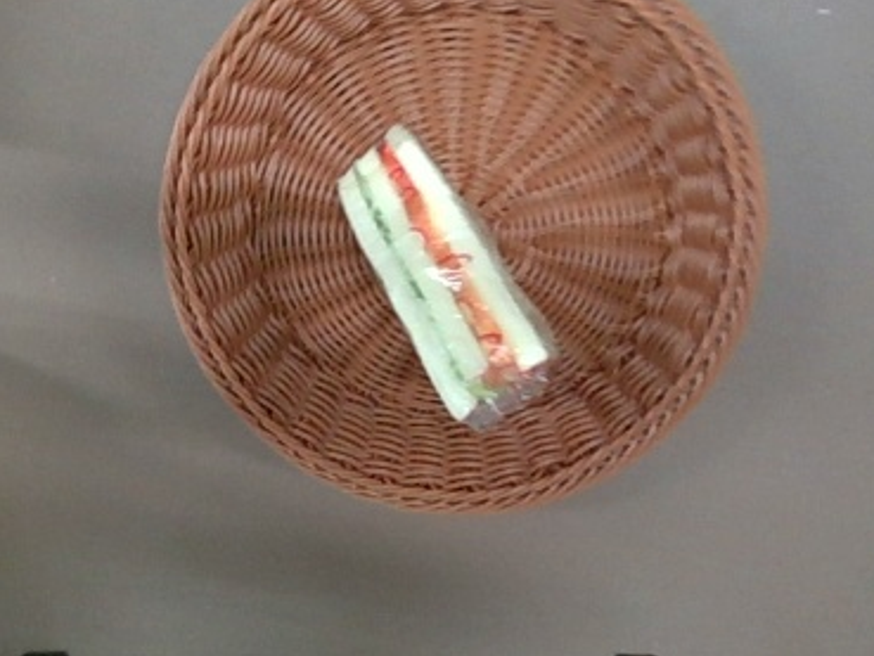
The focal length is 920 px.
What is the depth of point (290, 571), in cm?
57.4
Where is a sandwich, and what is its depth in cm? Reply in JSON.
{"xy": [446, 273], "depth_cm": 41.1}
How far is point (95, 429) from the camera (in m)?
0.547
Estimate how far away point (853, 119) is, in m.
0.472
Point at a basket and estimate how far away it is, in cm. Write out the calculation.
Position in the image: (602, 103)
Opposite edges: (256, 3), (674, 422)
Size in pixels = sqrt((674 - 256)^2 + (422 - 3)^2) = 592 px
Real size ≈ 28.8 cm
Distance = focal length * real size / size in pixels = 920 * 28.8 / 592 = 44.8 cm
